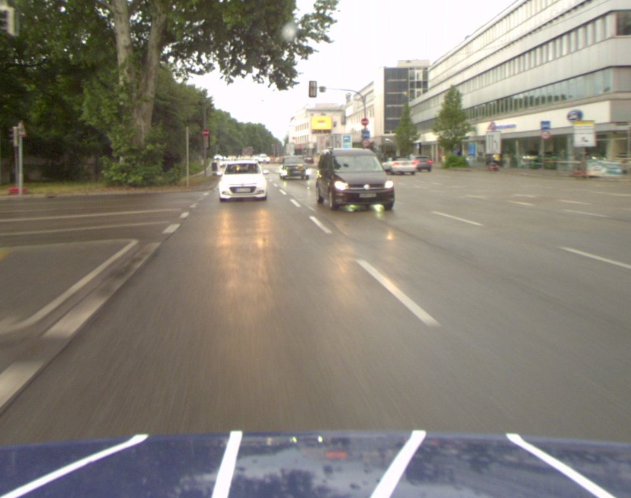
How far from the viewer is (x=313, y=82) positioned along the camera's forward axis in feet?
131

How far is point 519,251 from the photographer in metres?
9.73

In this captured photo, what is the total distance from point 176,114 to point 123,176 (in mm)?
20270

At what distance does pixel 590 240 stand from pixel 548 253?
5.49 feet

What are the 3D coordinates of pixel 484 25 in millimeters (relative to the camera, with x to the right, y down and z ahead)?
(22177, -30252, 73000)

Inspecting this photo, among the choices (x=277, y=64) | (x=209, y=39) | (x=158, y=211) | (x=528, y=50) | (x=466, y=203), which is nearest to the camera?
(x=158, y=211)

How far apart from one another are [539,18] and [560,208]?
47.6m

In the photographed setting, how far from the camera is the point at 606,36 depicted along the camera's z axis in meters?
36.7

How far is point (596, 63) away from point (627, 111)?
409cm

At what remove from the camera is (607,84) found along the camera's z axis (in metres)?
37.3

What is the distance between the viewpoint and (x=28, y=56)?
1155 inches

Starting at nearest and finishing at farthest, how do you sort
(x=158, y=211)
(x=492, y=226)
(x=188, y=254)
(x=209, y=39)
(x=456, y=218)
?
(x=188, y=254), (x=492, y=226), (x=456, y=218), (x=158, y=211), (x=209, y=39)

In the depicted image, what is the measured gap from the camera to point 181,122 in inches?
2068

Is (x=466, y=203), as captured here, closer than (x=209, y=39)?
Yes

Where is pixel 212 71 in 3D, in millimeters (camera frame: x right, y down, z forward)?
(-7140, -11998, 34668)

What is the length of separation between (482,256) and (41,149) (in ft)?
120

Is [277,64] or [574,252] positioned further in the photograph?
[277,64]

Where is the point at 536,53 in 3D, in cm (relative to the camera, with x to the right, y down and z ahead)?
(1850, -1696, 4762)

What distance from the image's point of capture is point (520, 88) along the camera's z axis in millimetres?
51321

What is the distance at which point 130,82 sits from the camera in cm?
2498

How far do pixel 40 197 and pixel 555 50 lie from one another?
131ft

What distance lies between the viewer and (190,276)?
7761 millimetres

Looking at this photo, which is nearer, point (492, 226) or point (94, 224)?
point (492, 226)
